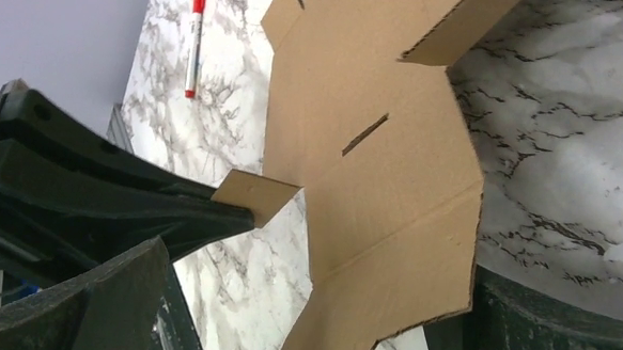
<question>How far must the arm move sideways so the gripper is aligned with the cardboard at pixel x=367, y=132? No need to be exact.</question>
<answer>3 cm right.</answer>
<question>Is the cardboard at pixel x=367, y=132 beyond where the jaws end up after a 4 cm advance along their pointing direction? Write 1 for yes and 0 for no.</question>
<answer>1</answer>
